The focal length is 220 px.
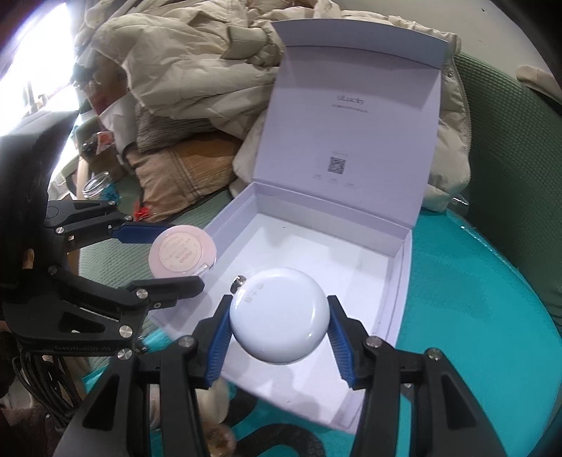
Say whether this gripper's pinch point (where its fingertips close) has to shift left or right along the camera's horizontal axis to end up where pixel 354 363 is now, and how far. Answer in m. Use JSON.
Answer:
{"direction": "right", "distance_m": 0.027}

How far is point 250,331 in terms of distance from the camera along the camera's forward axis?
92mm

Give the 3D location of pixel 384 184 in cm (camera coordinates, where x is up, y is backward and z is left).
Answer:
(6.7, -21.9, -12.0)

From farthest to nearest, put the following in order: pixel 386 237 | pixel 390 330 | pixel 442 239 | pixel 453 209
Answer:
pixel 453 209 > pixel 442 239 > pixel 386 237 > pixel 390 330

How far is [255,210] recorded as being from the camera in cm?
31.4

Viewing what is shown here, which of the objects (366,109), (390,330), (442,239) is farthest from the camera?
(442,239)

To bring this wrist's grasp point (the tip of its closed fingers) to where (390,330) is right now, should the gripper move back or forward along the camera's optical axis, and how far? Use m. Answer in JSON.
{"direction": "forward", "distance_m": 0.030}

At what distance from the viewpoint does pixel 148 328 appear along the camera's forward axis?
21.3 cm

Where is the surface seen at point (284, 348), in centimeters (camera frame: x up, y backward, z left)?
(-4.7, -8.8, -0.2)

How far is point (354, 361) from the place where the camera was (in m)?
0.068

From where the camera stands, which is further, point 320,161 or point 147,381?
point 320,161

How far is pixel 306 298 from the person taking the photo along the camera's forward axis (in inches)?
3.95

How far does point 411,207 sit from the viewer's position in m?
0.212

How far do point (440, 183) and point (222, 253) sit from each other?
347 mm

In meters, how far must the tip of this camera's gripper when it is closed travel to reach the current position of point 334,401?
0.122

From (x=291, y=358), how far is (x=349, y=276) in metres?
0.172

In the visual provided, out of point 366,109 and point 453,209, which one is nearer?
point 366,109

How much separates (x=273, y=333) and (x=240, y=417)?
0.461 feet

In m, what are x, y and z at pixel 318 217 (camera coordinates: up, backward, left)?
(0.033, -0.276, -0.051)

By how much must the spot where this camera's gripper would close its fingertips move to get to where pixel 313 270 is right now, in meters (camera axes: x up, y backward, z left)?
(0.004, -0.122, -0.039)

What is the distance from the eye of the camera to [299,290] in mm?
103

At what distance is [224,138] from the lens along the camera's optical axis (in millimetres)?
356

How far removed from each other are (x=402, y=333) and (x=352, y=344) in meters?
0.170

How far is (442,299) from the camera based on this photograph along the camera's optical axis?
211mm

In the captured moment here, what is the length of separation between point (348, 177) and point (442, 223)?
0.696 ft

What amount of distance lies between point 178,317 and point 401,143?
323mm

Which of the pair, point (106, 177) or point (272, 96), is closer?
point (272, 96)
